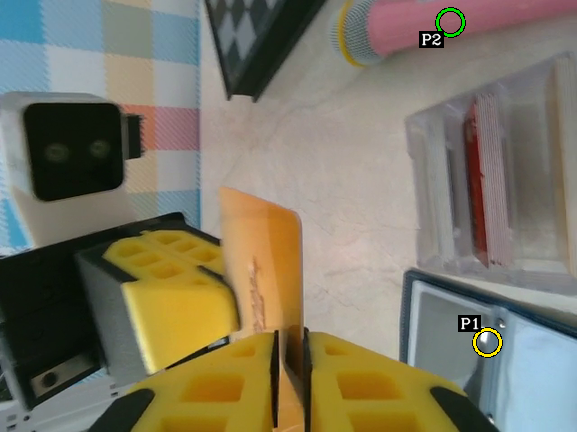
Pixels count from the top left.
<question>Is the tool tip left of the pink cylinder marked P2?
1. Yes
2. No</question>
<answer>1</answer>
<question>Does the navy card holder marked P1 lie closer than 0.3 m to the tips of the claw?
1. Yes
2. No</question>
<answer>1</answer>
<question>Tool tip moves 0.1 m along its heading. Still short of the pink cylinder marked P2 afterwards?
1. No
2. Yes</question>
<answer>2</answer>
